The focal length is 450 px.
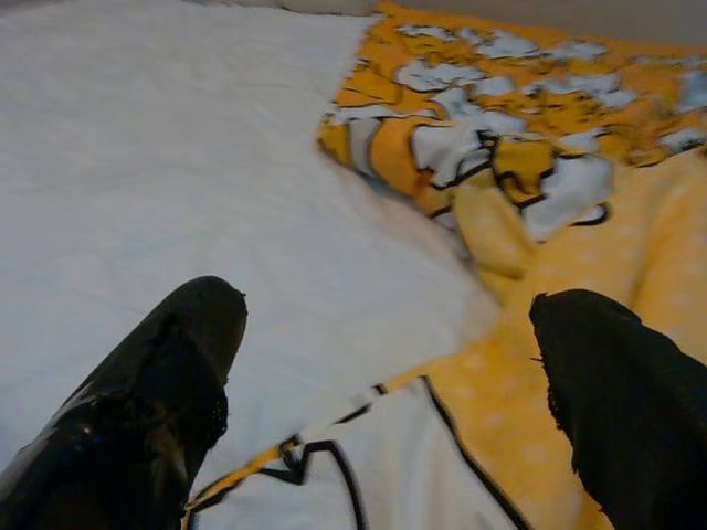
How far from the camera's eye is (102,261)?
13.75 inches

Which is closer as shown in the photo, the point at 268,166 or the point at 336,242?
the point at 336,242

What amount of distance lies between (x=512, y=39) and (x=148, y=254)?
0.879 meters

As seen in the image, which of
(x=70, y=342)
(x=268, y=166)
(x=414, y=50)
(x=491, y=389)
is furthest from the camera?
(x=414, y=50)

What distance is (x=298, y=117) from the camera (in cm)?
57.8

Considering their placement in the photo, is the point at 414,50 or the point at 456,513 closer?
the point at 456,513

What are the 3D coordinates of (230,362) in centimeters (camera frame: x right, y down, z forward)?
(-2.6, 2.1, 9.5)

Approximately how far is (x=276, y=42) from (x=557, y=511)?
868 mm

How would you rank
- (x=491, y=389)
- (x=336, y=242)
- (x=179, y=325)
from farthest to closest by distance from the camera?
(x=336, y=242), (x=491, y=389), (x=179, y=325)

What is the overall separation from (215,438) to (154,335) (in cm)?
2.6

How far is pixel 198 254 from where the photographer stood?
361 millimetres

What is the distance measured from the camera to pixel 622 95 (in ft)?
2.292

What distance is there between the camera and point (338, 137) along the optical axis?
0.475 m

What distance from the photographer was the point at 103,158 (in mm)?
471

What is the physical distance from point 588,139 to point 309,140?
1.067ft

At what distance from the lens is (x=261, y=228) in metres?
0.392

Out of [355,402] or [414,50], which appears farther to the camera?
[414,50]

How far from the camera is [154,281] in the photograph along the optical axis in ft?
1.100

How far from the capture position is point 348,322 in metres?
0.311

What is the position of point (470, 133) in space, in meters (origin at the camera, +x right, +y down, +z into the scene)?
(0.094, -0.105, 0.362)

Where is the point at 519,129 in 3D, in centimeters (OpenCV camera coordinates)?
(20.6, -16.5, 55.2)

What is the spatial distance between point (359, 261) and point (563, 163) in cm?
18.0
